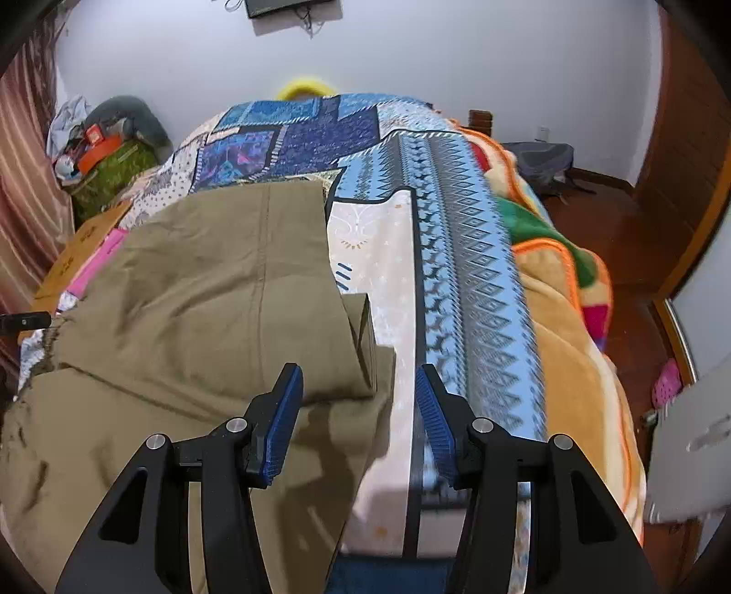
For this image, determine the depth of point (246, 249). In inches, please. Just the number.
9.1

Measure how far the bright fleece blanket at (571, 320) and point (246, 249) are from each other. In inches, please. Just the number.
11.1

which one closer to camera, point (463, 391) or the pants at (205, 297)?
point (463, 391)

Report the point-to-point distance between point (352, 177) and the pants at (205, 297). In inches, please. Just the number.
8.8

Seen from the camera, which is farther off, the bright fleece blanket at (571, 320) or point (352, 177)?
point (352, 177)

